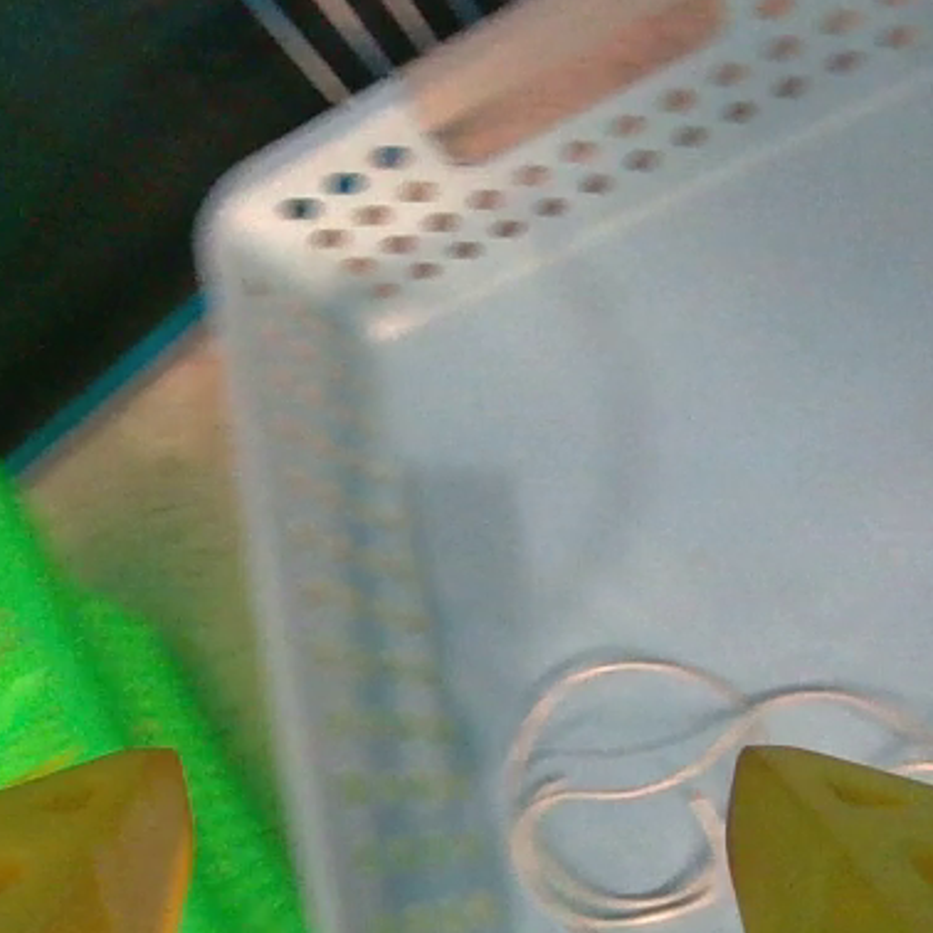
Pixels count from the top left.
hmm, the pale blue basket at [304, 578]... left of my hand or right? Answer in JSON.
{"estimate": "left"}

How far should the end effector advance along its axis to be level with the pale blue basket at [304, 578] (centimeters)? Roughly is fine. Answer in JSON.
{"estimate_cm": 12}

